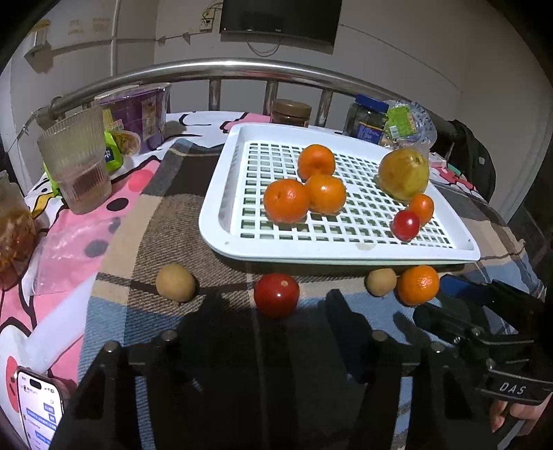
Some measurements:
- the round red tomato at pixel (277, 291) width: 1.1 inches.
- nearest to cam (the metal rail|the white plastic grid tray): The white plastic grid tray.
